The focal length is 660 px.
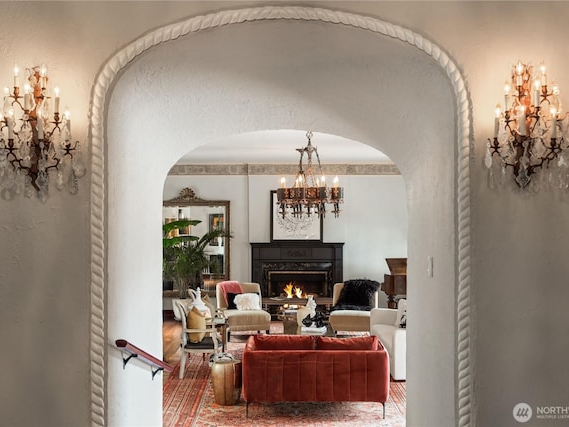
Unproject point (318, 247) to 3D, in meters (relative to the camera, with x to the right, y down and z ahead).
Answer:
(0.61, 0.61, 11.85)

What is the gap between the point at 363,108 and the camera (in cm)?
377

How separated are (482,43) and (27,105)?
2.02 metres

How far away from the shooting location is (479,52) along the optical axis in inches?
116

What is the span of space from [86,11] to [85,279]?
120 cm

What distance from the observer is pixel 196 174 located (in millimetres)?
12001

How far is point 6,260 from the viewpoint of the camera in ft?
9.77

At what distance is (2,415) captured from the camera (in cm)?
299

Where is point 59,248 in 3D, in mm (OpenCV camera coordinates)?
(-1011, 157, 2973)

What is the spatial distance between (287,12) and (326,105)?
1.04m

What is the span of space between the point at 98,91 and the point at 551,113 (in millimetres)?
1980

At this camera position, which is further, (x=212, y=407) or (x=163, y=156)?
(x=212, y=407)

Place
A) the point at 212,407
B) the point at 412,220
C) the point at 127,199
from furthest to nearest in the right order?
the point at 212,407
the point at 412,220
the point at 127,199

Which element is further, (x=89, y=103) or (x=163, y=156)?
(x=163, y=156)

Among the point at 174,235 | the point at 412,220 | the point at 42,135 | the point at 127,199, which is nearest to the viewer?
the point at 42,135

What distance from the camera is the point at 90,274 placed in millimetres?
2983

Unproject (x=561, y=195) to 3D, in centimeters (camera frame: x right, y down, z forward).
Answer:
(123, -8, 294)

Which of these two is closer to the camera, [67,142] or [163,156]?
[67,142]

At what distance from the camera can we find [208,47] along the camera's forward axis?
307cm

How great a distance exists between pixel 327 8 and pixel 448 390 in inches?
72.3

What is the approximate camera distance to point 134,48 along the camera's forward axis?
2950 millimetres

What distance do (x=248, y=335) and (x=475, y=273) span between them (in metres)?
7.56

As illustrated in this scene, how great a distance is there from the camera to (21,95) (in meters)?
2.92
